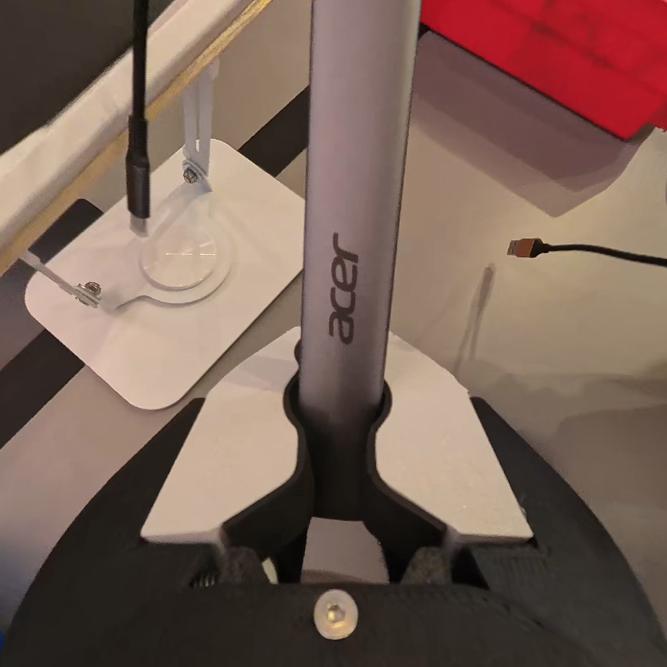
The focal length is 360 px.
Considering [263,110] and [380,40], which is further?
[263,110]

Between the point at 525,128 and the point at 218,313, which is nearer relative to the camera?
the point at 218,313

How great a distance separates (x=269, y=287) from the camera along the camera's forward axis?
31.2 centimetres

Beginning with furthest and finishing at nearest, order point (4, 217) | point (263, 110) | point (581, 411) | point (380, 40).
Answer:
1. point (263, 110)
2. point (581, 411)
3. point (4, 217)
4. point (380, 40)

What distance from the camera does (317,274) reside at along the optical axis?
8.3 centimetres

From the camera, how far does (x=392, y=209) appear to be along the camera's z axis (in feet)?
0.262

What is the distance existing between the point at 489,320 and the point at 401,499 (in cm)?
27.9

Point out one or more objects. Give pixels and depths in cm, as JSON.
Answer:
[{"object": "hub", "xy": [357, 156], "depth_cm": 7.7}, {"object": "table", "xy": [560, 398], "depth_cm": 29.1}]

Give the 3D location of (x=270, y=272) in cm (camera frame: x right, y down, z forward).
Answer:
(-5.4, -5.1, 31.7)

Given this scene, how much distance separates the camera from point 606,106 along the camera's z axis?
36.3 cm

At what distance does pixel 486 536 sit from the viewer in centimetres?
5.9

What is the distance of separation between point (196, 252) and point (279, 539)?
288 mm

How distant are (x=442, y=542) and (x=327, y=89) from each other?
88 mm

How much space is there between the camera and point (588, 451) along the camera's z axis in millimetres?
277

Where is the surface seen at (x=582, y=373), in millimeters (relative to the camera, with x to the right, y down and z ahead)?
(209, 35, 298)

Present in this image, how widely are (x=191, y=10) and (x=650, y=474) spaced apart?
1.334 ft

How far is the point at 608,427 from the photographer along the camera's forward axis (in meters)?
0.284

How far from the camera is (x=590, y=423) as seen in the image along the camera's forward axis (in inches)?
11.21
